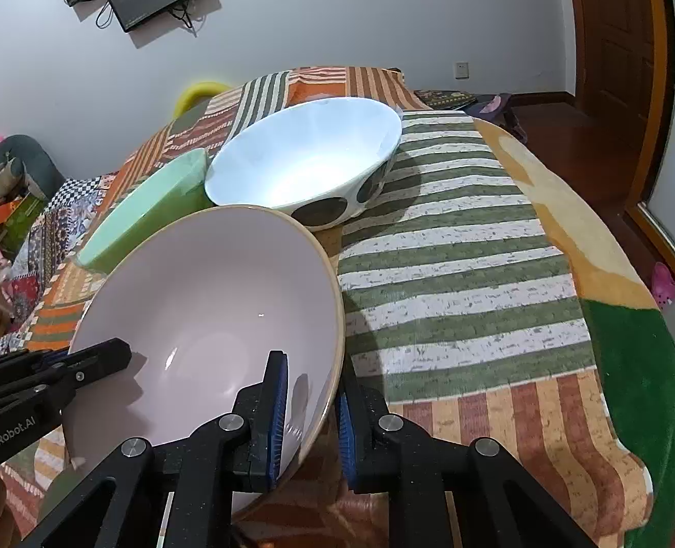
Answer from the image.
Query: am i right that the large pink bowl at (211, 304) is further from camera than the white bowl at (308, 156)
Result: no
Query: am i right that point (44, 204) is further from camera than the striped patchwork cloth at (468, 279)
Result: yes
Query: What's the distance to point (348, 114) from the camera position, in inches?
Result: around 9.2 in
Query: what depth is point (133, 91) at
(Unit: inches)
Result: around 41.2 in
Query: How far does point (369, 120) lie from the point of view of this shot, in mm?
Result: around 220 mm
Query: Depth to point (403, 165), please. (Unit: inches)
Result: around 9.0 in
